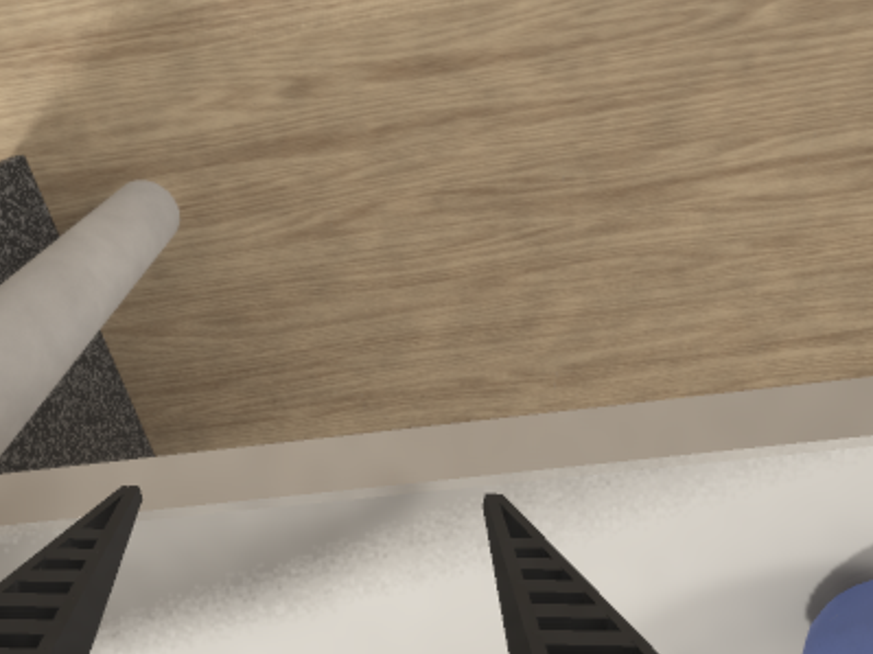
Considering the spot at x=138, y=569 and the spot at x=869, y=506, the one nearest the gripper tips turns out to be the spot at x=138, y=569.
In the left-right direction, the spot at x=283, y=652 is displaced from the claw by 0.015 meters to the left.
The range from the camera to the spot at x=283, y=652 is 0.214 meters.
